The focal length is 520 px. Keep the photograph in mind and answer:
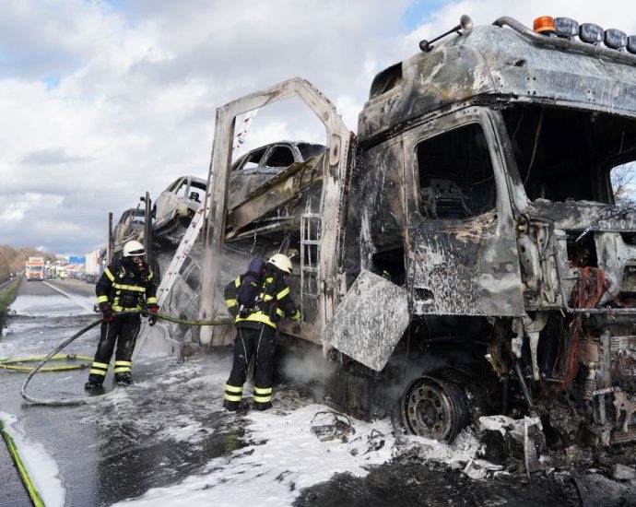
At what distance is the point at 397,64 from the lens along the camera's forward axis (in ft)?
14.4

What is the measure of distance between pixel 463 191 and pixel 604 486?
264 cm

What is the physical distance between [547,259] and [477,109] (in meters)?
1.15

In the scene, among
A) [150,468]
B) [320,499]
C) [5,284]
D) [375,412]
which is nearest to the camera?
[320,499]

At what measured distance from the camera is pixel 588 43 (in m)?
3.86

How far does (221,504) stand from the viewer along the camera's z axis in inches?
122

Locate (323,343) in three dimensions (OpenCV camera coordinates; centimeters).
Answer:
(5, 78, 450)

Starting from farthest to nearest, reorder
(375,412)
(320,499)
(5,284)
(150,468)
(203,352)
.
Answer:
(5,284) > (203,352) > (375,412) > (150,468) > (320,499)

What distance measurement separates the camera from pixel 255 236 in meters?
5.85

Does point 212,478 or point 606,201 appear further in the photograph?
point 606,201

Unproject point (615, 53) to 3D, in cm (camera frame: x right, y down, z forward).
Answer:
(224, -151, 390)

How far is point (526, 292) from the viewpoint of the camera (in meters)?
3.21

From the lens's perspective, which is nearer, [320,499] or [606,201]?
[320,499]

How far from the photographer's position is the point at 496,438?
140 inches

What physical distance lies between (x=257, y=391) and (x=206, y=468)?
145 cm

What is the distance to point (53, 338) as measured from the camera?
10.5 meters

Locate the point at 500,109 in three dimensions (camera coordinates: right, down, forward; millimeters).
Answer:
(1245, -982, 3525)

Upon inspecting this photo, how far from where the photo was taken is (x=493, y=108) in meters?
3.52

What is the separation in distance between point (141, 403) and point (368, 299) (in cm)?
304

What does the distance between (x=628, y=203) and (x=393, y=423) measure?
2531mm

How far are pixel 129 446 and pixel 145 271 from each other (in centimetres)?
279

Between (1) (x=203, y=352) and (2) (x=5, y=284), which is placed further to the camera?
(2) (x=5, y=284)

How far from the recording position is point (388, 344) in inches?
150
